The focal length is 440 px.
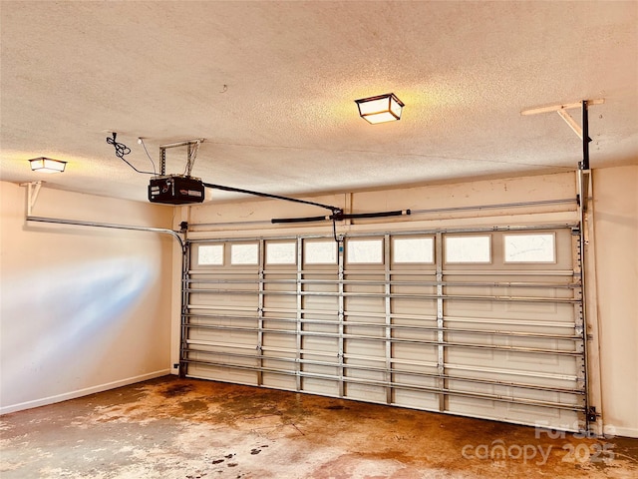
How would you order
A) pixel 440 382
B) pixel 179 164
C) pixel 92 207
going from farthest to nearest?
pixel 92 207 > pixel 440 382 > pixel 179 164

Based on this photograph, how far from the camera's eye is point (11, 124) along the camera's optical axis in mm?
3205

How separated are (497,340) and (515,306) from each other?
1.42 feet

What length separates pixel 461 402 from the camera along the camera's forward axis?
16.9 ft

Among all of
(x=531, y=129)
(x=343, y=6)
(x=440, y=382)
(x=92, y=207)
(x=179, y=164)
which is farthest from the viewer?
(x=92, y=207)

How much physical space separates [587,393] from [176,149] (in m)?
4.66

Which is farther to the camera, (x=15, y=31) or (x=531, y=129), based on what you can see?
(x=531, y=129)

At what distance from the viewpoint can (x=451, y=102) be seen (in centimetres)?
279

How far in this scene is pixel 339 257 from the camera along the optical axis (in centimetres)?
599

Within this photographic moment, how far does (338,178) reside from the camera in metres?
5.09

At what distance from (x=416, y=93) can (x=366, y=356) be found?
3910 mm

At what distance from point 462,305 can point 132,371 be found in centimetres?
488

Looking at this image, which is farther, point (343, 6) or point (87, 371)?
point (87, 371)

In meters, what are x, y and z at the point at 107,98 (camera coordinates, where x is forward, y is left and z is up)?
(2.72, 1.31, 0.87)

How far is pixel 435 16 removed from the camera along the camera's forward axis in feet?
5.98

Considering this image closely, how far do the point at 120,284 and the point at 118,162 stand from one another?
280 centimetres

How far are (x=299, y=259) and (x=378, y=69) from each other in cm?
418

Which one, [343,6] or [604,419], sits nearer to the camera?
[343,6]

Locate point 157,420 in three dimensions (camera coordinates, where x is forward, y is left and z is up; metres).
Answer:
(4.94, 1.82, -2.04)

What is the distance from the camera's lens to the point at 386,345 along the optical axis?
18.4ft

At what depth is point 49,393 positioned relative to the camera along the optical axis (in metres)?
5.61

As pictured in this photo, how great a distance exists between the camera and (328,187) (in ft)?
18.6

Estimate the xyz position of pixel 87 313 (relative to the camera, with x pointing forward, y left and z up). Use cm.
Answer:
(608, 321, -103)
